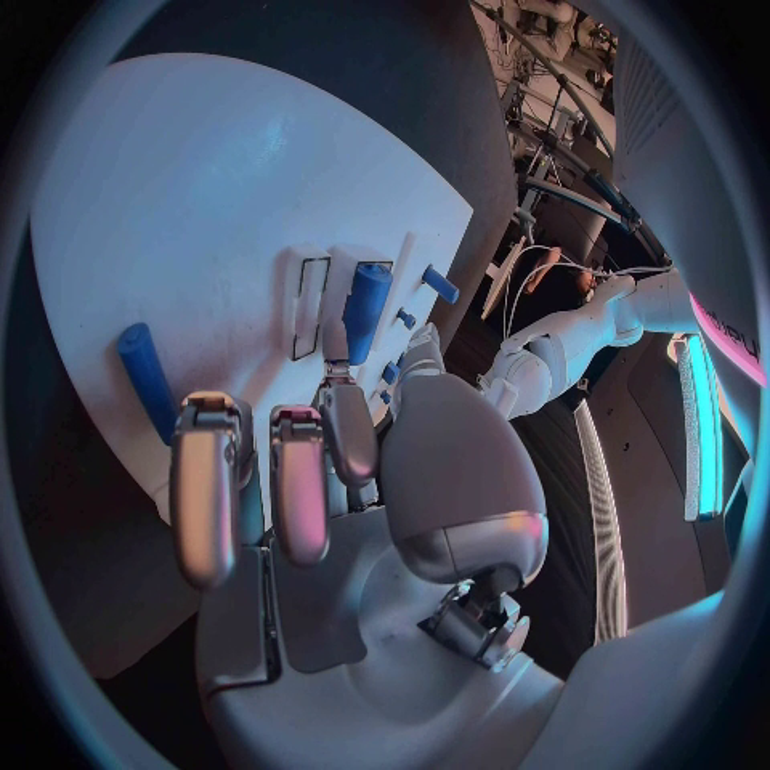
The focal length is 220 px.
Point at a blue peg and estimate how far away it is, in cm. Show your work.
Pixel: (368, 310)
Edges: (345, 306), (378, 316)
Span in pixels = √((378 − 345)² + (316 − 306)²) = 34 px
Physical span ≈ 2.3 cm
Distance = focal length × physical span / span in pixels = 220 × 2.3 / 34 = 14.9 cm
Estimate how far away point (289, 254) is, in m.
0.10
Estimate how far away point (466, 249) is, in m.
0.33
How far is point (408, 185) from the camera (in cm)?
13.8
